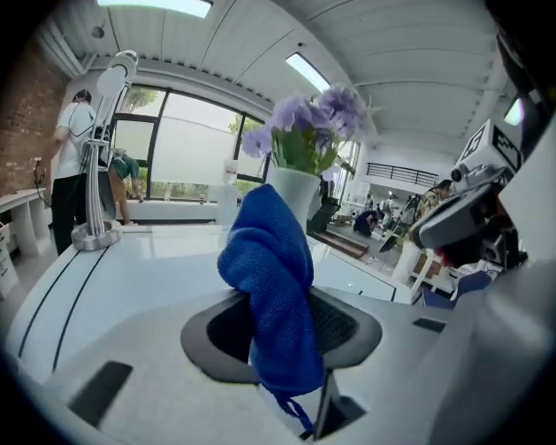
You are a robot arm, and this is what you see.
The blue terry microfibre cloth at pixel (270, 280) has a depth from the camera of 3.4 inches.
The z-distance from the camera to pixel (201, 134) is 87.7 inches.
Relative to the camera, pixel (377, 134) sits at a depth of 91.8 inches.
